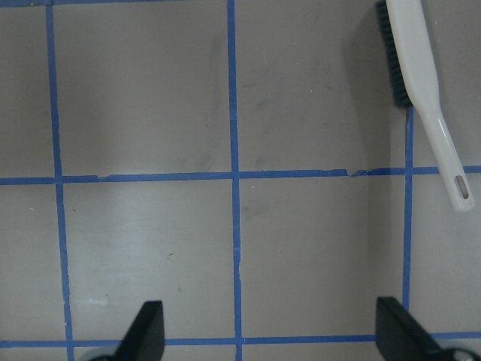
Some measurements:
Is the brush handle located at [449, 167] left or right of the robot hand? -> right
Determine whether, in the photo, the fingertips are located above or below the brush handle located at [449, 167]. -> below
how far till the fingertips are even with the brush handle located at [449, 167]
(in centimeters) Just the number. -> 24.3
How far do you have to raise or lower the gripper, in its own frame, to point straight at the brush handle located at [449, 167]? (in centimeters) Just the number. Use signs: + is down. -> -5.1
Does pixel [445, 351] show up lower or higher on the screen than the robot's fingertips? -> lower
